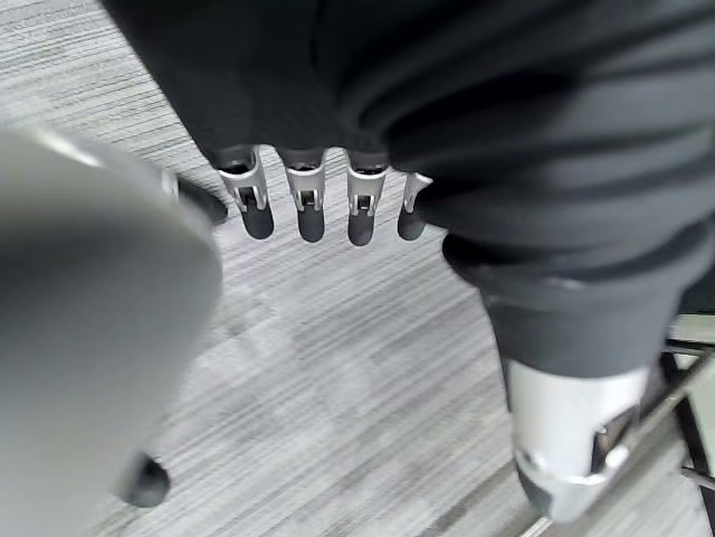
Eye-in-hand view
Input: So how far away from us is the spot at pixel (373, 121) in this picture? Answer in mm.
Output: 70 mm
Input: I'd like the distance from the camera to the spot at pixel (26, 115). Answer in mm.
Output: 547 mm
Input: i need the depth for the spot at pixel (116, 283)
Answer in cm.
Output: 16.7 cm
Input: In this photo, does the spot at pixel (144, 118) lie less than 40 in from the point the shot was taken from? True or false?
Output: true
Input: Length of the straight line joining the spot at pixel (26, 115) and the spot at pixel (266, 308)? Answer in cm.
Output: 48.5 cm
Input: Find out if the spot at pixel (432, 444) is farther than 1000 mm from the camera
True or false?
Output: false
